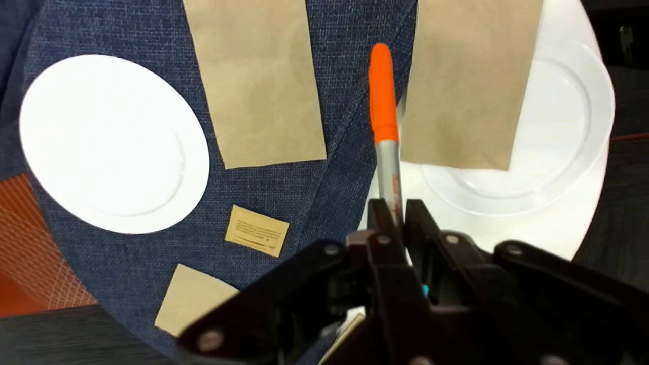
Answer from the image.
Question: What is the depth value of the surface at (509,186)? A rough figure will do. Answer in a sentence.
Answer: That's 38 cm.

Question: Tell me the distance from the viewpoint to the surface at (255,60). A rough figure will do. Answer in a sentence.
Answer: That's 34 cm.

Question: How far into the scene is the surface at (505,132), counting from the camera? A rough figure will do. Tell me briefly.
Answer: 35 cm or so.

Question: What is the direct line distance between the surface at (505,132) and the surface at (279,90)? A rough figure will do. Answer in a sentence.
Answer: I get 22 cm.

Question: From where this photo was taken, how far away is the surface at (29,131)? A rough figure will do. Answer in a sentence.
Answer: It's about 37 cm away.

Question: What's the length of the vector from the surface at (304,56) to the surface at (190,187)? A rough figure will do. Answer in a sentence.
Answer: I get 18 cm.

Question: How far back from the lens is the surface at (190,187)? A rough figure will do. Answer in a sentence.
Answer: It's 39 cm away.

